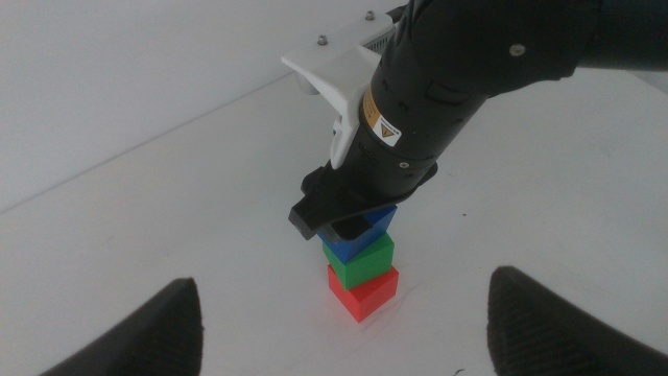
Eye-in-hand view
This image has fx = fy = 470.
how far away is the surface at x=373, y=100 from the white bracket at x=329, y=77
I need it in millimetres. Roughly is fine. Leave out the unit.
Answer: 43
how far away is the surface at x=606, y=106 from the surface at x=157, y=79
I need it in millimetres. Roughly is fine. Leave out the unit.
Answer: 591
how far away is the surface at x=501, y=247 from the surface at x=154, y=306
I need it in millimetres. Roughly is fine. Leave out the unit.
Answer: 483
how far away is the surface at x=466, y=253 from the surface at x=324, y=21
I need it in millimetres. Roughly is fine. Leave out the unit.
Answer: 383
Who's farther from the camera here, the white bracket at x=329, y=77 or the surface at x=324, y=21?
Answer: surface at x=324, y=21
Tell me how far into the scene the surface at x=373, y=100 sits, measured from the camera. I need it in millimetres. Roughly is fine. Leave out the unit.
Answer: 251
